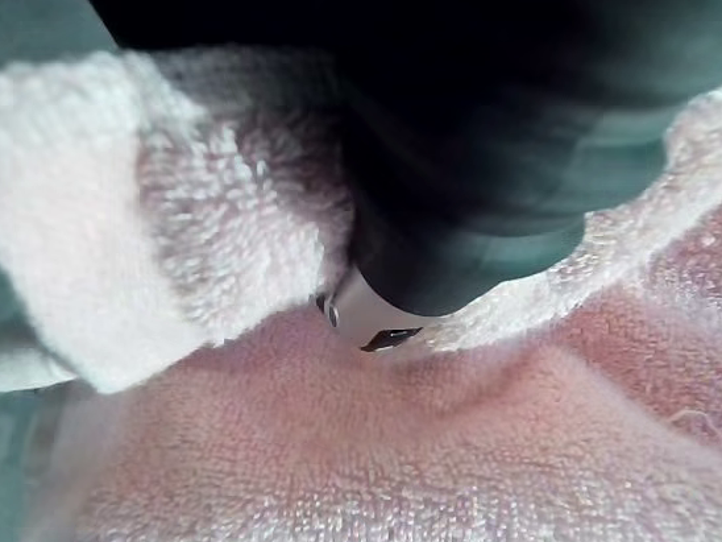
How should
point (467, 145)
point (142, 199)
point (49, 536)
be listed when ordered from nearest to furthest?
point (467, 145) → point (142, 199) → point (49, 536)

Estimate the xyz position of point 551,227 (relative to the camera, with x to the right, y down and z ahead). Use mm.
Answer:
(30, -7, 63)

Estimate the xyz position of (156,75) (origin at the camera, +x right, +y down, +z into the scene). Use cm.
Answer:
(-3.3, -3.1, 6.3)

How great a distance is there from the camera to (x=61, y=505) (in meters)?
0.12

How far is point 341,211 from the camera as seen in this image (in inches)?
3.19

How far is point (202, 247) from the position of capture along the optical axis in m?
0.08

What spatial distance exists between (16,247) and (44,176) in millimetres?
18

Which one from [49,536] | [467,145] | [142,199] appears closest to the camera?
[467,145]

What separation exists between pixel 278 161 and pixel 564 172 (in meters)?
0.05

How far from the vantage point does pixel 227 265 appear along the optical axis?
81 mm

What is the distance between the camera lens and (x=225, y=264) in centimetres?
8.1

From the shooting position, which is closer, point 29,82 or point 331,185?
point 29,82

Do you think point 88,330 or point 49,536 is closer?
point 88,330

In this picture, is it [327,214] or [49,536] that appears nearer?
[327,214]

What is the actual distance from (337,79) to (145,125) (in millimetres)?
33

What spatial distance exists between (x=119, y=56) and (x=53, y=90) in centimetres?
1.1

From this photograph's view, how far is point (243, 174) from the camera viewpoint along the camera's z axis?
0.08 metres

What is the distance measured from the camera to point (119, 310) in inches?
3.24

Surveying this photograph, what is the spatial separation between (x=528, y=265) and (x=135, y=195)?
2.82 inches

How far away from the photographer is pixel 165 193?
7.4 centimetres

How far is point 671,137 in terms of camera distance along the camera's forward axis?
86mm

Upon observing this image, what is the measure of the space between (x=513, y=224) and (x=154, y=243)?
66 mm

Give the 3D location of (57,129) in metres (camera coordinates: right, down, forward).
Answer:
(-0.046, -0.021, 0.060)
